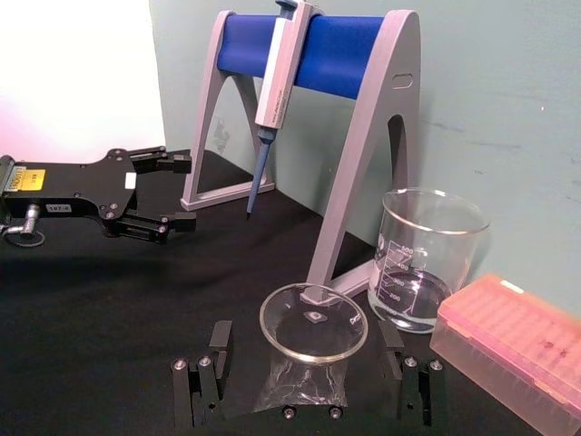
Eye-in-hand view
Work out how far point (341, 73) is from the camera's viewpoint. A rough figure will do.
323 millimeters.
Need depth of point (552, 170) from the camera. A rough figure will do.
299 millimeters.
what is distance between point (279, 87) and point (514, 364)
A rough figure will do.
312 millimeters.
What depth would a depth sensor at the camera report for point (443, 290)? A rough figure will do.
320 millimeters.
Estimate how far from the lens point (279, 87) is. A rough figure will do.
353 millimeters.
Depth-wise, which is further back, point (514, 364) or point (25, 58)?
Point (25, 58).
